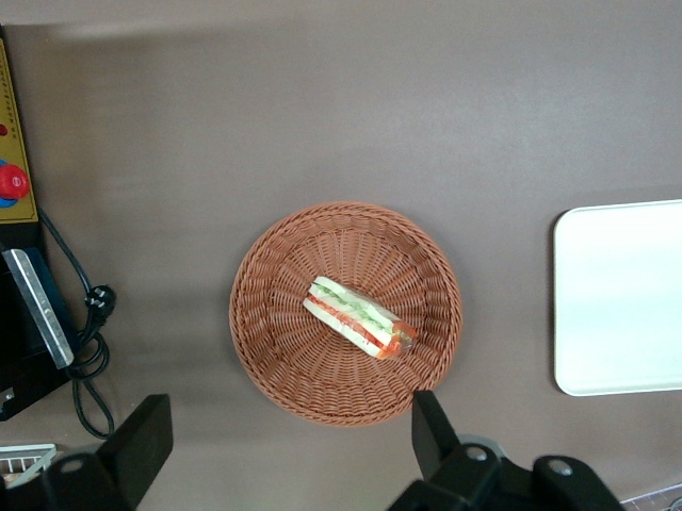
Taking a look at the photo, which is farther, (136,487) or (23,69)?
(23,69)

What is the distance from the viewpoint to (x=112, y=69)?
53.8cm

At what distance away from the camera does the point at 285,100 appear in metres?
0.539

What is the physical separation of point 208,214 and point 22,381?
1.003ft

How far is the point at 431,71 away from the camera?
0.529m

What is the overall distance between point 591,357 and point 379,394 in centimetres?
30.3

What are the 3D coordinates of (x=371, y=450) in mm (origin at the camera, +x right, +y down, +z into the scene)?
(41, 280, 607)

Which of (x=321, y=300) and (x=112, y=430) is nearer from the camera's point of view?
(x=321, y=300)

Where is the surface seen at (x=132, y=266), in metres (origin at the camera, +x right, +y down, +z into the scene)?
(-0.295, 0.008, 0.575)

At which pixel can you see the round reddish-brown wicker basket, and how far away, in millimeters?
(266, 350), 560 millimeters

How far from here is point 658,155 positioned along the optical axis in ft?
1.765

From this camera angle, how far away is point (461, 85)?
1.742ft

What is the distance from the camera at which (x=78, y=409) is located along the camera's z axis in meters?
0.599

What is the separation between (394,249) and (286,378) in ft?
0.747

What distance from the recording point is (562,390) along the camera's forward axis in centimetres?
58.2

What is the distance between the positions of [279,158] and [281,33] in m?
0.157

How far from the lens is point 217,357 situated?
0.591 m

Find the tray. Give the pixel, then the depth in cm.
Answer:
[618, 298], 56.4 cm

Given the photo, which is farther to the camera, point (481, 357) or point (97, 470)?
point (481, 357)
